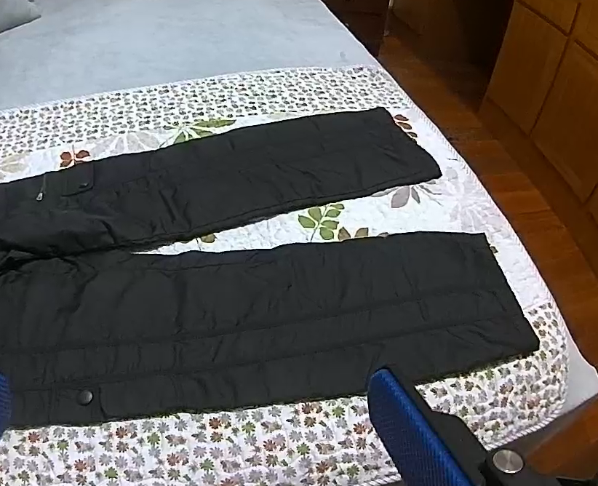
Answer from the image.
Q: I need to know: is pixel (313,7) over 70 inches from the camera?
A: No
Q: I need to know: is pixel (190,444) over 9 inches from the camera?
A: Yes
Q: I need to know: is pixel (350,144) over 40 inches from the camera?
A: No
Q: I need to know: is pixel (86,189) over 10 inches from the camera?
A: Yes
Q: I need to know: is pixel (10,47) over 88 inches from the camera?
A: No
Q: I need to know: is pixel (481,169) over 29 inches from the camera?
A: Yes
